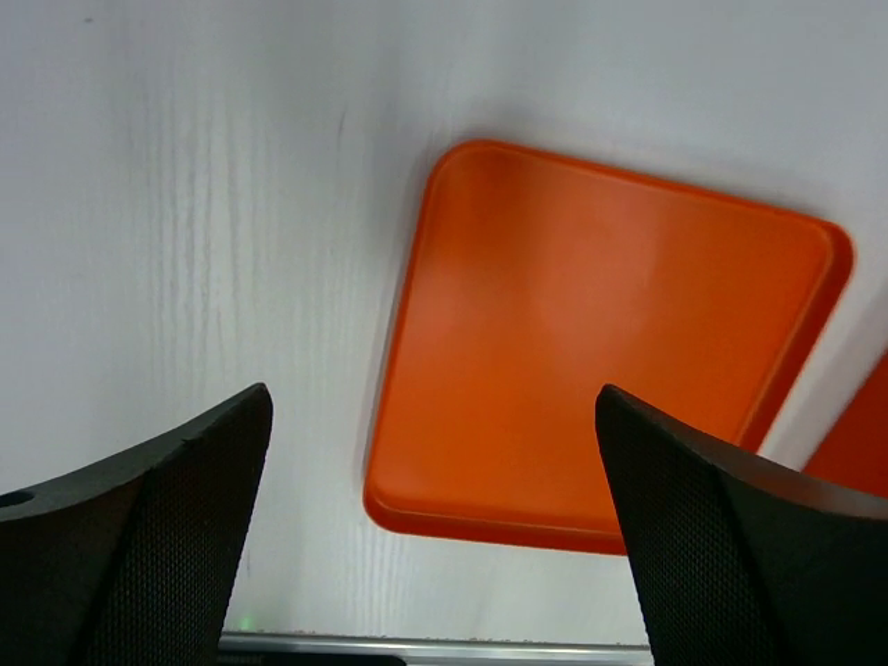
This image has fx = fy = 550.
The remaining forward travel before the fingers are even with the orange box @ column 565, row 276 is 0.083 metres.
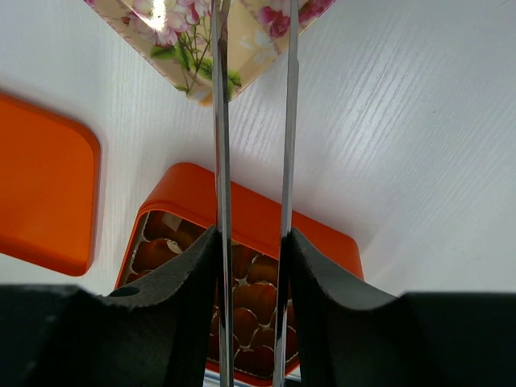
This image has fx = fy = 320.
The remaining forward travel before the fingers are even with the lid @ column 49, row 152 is 0.111 metres.
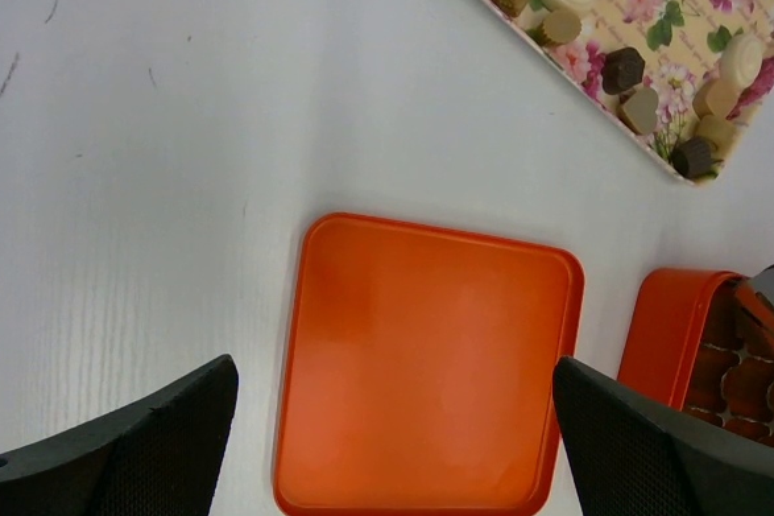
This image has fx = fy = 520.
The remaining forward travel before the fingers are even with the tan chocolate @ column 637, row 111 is 0.228 metres.
